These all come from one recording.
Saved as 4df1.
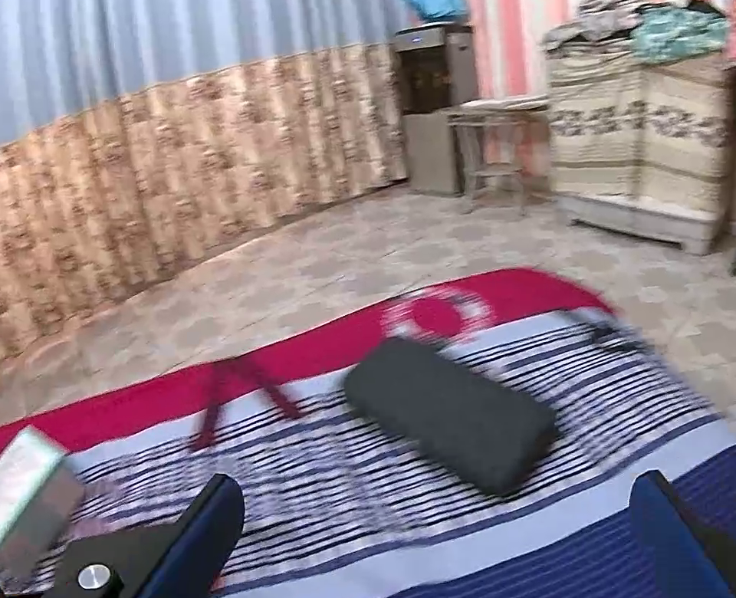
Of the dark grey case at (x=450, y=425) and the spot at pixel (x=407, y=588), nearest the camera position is the spot at pixel (x=407, y=588).
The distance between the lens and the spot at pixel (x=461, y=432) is 0.29 m.
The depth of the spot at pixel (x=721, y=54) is 1.17 m.
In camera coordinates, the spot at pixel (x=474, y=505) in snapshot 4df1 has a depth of 0.26 m.
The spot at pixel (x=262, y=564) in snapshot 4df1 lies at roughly 0.25 m from the camera.
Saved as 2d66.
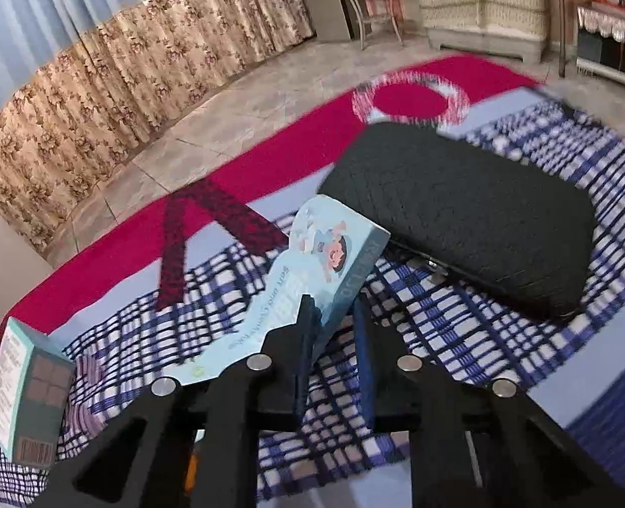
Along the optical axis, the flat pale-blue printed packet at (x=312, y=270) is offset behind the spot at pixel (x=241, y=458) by 0.08 m.
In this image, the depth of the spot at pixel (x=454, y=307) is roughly 0.14 m.
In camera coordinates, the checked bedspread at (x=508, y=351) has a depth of 0.12 m.
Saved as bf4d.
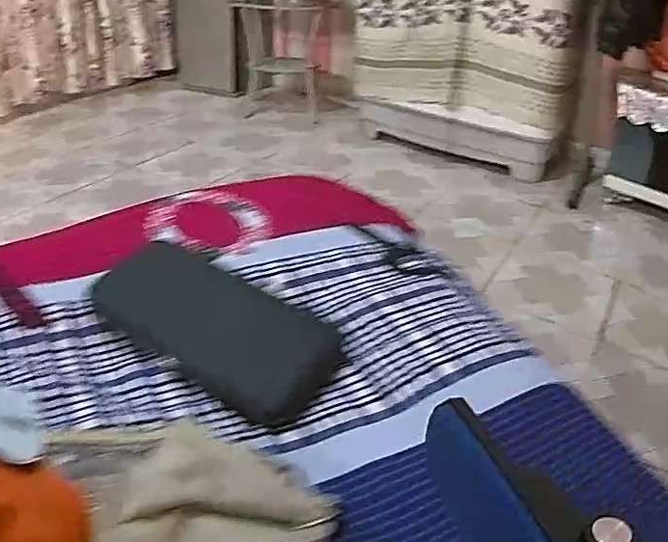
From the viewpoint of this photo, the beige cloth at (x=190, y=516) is 0.22 m away.
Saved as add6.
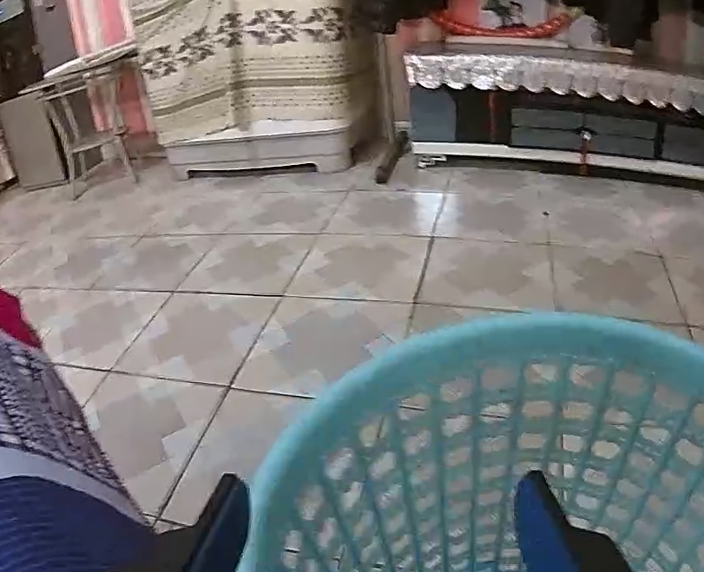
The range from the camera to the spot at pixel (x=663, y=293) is 1.08 m.
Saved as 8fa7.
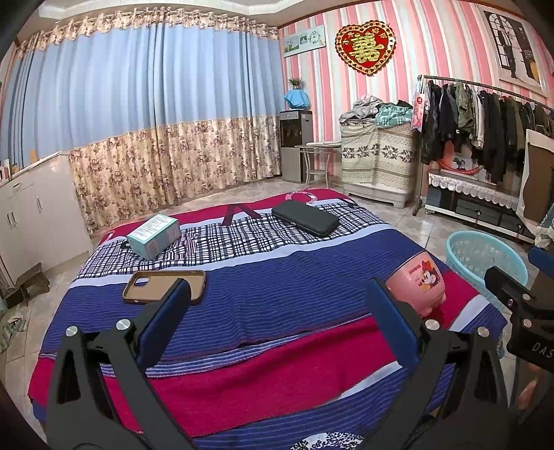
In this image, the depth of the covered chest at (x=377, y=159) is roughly 1.86 m.
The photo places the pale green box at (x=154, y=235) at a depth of 0.38 m.
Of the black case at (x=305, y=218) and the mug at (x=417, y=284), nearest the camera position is the mug.
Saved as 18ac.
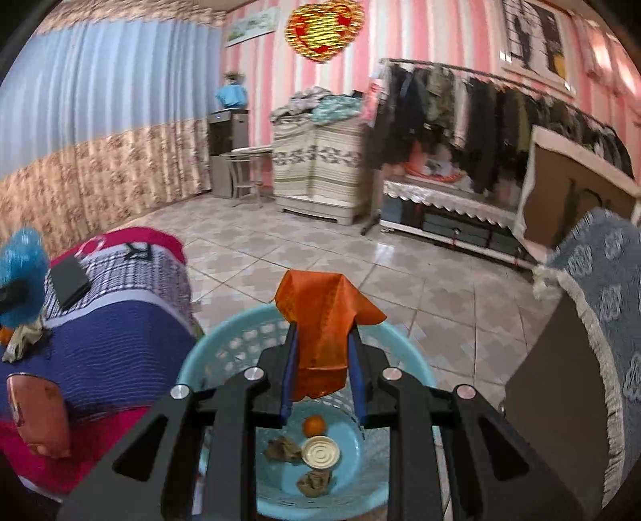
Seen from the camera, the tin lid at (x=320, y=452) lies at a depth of 0.31 m.
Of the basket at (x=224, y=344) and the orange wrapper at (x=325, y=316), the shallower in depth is the orange wrapper.
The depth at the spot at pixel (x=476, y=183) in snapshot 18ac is 1.24 m.
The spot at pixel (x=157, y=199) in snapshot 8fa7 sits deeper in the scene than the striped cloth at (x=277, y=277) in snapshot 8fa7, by 1.81 m.
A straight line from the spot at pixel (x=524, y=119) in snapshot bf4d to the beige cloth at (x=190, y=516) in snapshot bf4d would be 1.87 m long.
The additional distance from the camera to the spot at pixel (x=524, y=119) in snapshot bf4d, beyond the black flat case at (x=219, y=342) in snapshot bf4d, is 1.52 m.
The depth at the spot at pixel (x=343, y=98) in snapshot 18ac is 1.55 m.
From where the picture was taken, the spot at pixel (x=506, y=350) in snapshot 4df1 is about 0.36 m away.
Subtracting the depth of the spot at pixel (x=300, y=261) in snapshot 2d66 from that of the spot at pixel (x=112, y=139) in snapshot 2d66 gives 1.50 m.
